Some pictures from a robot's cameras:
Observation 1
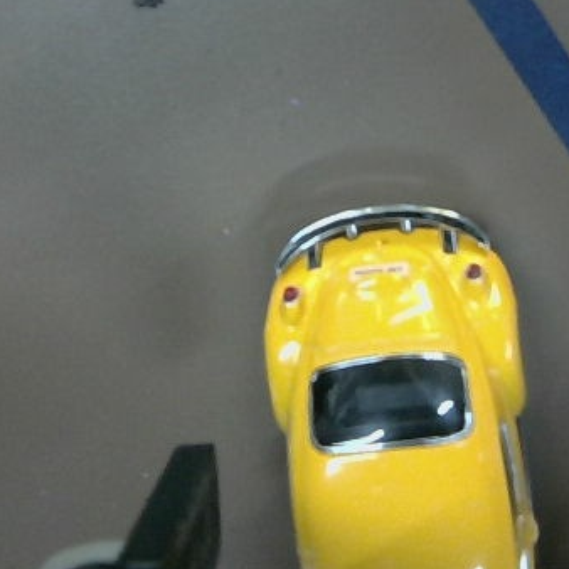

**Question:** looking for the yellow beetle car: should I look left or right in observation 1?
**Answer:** Right

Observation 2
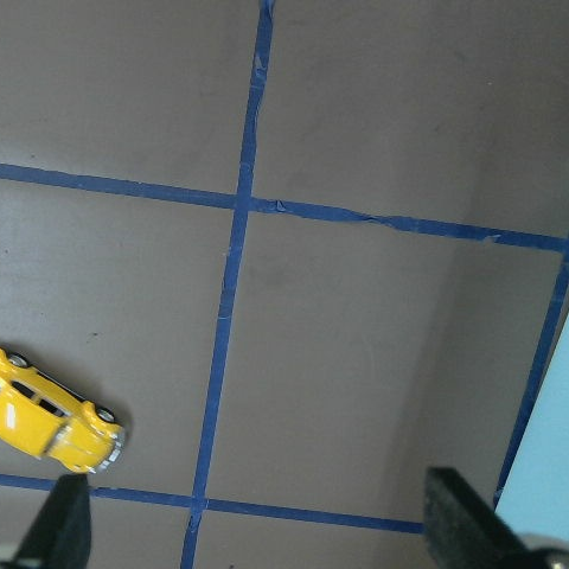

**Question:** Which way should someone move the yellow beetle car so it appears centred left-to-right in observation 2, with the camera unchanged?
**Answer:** Right

